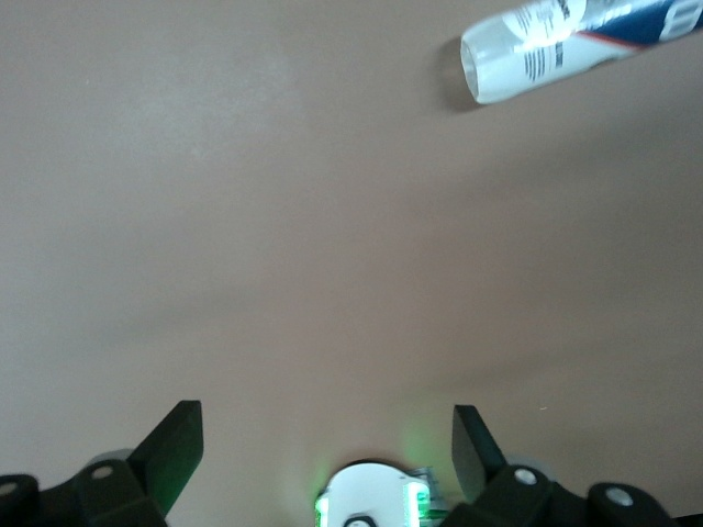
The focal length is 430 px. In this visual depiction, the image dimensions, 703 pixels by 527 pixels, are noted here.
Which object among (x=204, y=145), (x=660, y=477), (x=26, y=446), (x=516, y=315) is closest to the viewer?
(x=204, y=145)

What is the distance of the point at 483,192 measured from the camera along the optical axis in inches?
19.88

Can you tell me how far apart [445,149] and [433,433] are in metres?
0.426

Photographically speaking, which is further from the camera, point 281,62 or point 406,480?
point 406,480

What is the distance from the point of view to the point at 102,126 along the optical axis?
0.499m

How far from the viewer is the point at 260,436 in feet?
2.231

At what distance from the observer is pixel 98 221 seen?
0.546 m

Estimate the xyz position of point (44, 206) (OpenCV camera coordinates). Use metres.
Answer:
(-0.400, -0.079, 0.543)

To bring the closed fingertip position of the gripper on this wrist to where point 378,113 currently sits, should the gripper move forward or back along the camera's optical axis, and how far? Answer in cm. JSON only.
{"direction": "forward", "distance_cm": 31.3}

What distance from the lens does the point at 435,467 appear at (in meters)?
0.685

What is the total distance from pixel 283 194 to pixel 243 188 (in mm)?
50

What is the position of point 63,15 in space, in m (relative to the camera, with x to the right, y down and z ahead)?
(-0.314, -0.271, 0.455)

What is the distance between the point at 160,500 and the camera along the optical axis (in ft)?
0.409

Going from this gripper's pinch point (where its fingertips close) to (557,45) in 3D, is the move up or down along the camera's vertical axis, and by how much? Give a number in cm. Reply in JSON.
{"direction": "up", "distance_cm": 26.1}

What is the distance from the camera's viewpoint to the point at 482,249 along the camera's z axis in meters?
0.533

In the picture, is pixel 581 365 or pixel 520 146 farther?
pixel 581 365

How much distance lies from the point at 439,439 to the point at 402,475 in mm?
88

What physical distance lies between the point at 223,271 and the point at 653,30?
0.523 metres

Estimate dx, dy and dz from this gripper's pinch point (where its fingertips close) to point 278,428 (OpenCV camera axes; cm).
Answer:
(-11.1, 19.2, 50.7)

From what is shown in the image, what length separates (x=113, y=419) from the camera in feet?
2.244

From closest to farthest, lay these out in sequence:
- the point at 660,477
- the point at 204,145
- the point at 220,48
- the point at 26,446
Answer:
the point at 220,48 → the point at 204,145 → the point at 660,477 → the point at 26,446

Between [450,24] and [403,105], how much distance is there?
9.2 cm

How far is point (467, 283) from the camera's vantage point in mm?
553

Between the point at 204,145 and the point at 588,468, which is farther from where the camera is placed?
the point at 588,468

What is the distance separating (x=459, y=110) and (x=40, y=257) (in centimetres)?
57.6

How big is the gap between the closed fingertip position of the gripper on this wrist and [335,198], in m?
0.383

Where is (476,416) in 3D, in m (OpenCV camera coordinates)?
(0.040, 0.049, 0.139)
